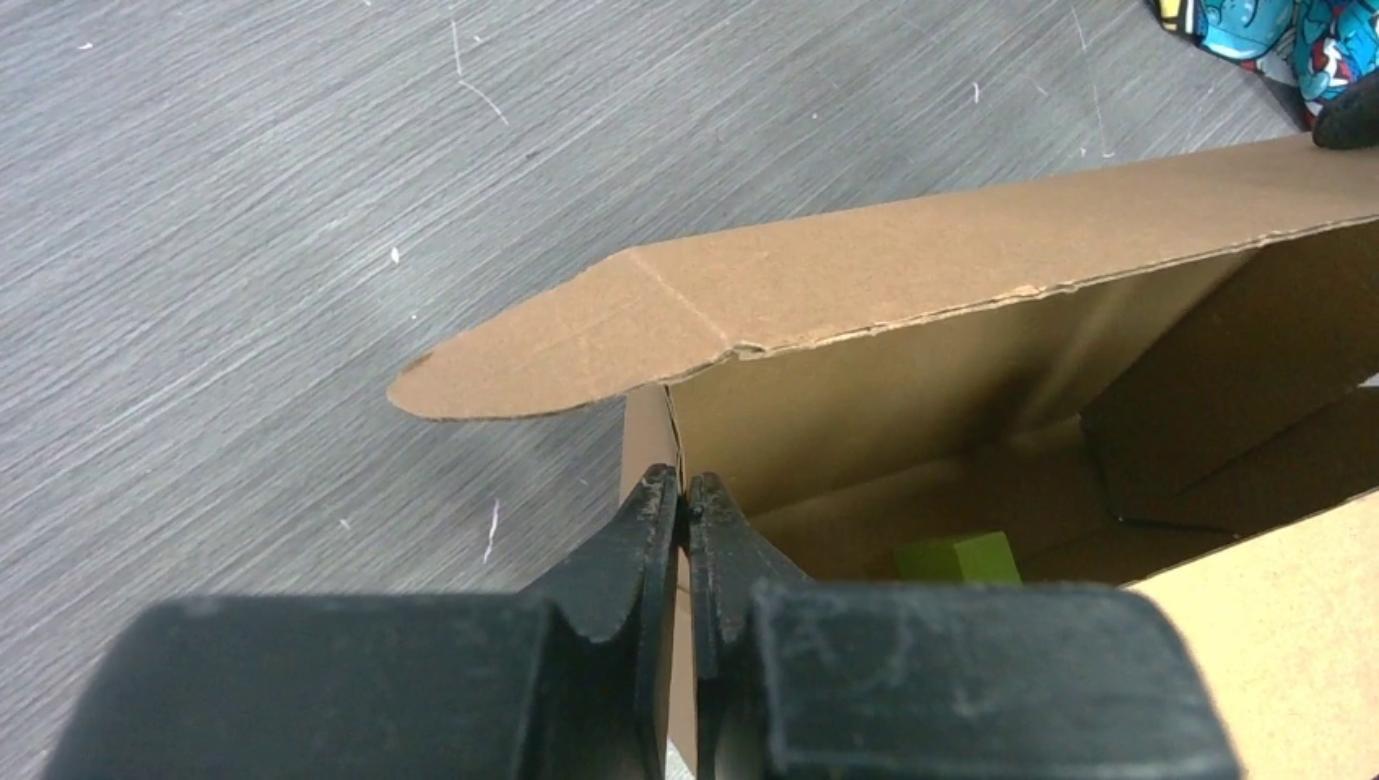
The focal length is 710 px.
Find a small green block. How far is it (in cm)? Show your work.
Location: (965, 559)
Opposite edges: (895, 557), (1012, 557)
Span in pixels = 1012 - 895 = 117 px
True span ~ 4.7 cm
Depth = focal length * true span / span in pixels = 710 * 4.7 / 117 = 28.5 cm
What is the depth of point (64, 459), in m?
0.255
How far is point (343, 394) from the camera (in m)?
0.282
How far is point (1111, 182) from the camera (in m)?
0.164
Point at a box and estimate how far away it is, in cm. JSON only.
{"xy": [1147, 312], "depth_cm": 26.8}
